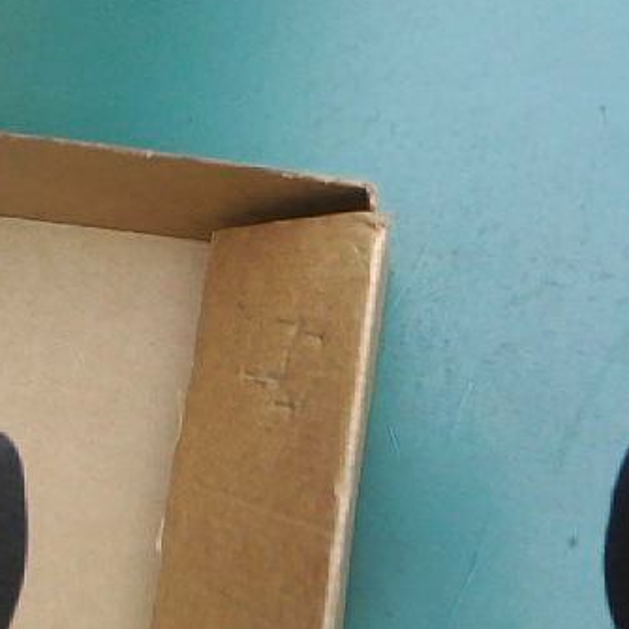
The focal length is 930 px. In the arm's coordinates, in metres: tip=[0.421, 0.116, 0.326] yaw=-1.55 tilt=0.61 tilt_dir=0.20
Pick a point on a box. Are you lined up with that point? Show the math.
Box: at (162, 320)
Spot straight below the gripper: (383, 490)
Error right in the image: about -0.088 m
Error up in the image: about 0.065 m
Image right, in the arm's axes = (cos(yaw), sin(yaw)) = (cos(-1.55), sin(-1.55)) = (0.021, -1.000)
Image up, in the arm's axes = (-sin(yaw), cos(yaw)) = (1.000, 0.021)
Move = error right * image right + error up * image up = -0.088 * (0.021, -1.000) + 0.065 * (1.000, 0.021) = (0.063, 0.089) m
New position = tip + move = (0.421, 0.116) + (0.063, 0.089) = (0.484, 0.205) m
Length of the move = sqrt(0.063^2 + 0.089^2) = 0.109 m
Lined up (within 0.02 m)? 0.109 >= 0.02, so no
